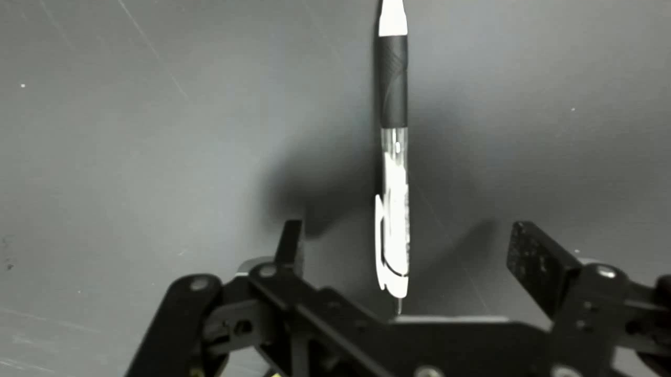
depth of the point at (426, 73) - 16.1 cm
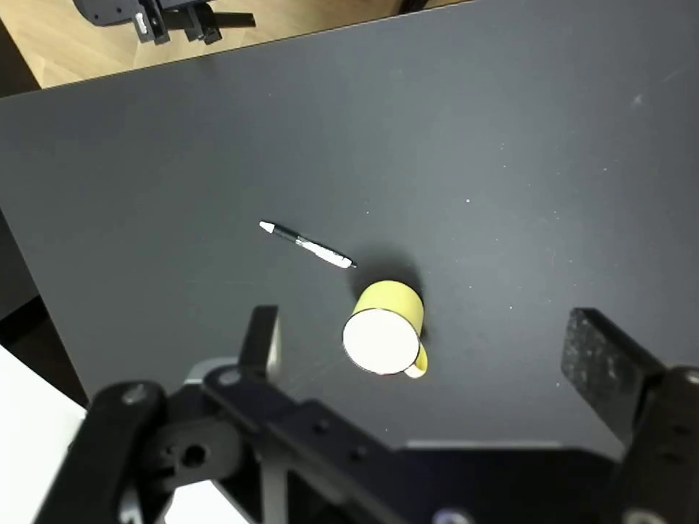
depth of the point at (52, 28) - 160.0 cm
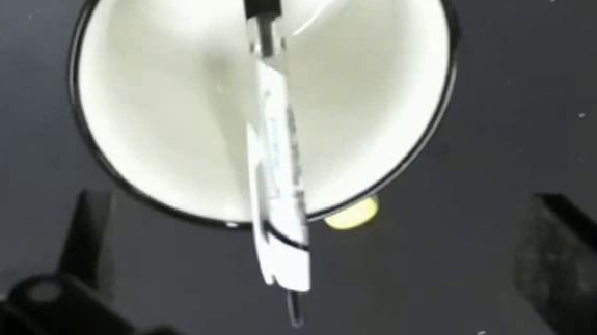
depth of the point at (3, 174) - 30.0 cm
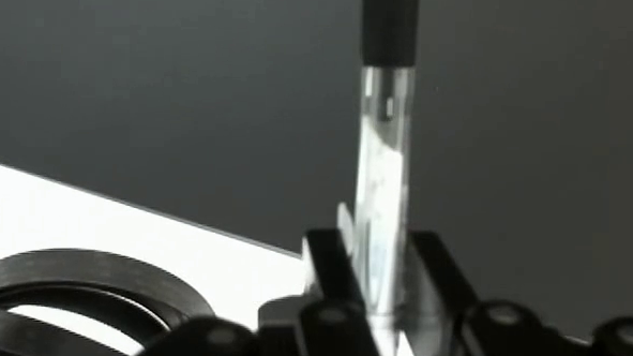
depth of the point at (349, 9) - 35.4 cm
